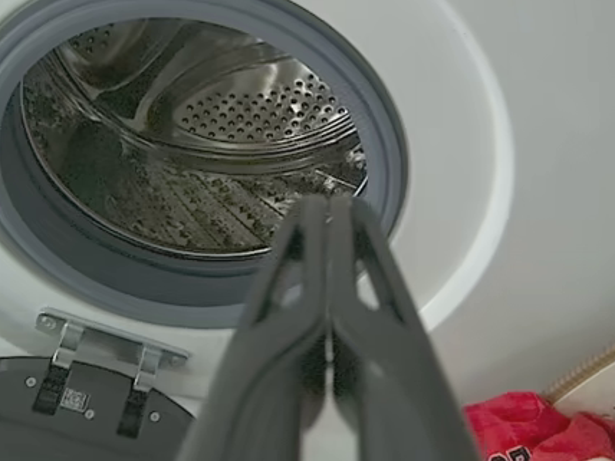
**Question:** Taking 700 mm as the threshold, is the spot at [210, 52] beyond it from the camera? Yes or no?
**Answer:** Yes.

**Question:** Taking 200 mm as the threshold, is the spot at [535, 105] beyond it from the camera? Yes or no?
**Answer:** Yes.

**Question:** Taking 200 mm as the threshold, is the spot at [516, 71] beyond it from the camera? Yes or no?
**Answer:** Yes.

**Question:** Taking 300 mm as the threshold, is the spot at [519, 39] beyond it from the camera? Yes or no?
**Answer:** Yes.

